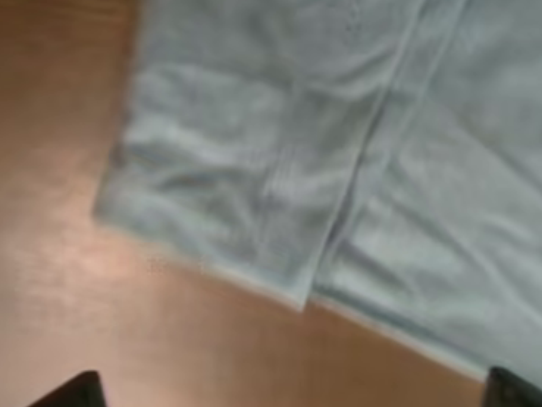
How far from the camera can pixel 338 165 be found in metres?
0.139

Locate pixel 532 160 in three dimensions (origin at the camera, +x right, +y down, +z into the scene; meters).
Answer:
(0.070, -0.011, 0.123)

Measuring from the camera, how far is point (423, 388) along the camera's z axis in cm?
16.4

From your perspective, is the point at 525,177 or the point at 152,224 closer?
the point at 525,177

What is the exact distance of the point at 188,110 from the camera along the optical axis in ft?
0.472

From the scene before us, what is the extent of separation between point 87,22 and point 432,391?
16.3cm

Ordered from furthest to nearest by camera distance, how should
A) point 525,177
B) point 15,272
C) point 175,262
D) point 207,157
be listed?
point 15,272 → point 175,262 → point 207,157 → point 525,177

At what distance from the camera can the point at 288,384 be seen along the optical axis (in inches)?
7.10

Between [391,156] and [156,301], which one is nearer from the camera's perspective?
[391,156]

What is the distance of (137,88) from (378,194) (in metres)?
0.078

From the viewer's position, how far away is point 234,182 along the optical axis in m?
0.150

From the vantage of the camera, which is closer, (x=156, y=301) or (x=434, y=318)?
(x=434, y=318)

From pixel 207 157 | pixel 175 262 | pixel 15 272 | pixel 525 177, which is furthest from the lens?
pixel 15 272

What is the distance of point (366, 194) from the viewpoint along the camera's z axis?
0.140 m

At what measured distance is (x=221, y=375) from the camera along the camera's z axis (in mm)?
188

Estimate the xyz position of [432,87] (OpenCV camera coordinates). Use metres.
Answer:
(0.042, -0.030, 0.123)

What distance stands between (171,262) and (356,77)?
90 millimetres

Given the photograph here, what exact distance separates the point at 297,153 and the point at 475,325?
0.079 metres

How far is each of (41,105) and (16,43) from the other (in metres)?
0.019

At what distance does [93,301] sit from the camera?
18.8cm

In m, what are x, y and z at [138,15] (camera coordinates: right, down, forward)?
(-0.036, -0.052, 0.136)

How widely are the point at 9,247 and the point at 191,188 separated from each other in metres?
0.084

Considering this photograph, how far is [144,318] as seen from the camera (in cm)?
18.5
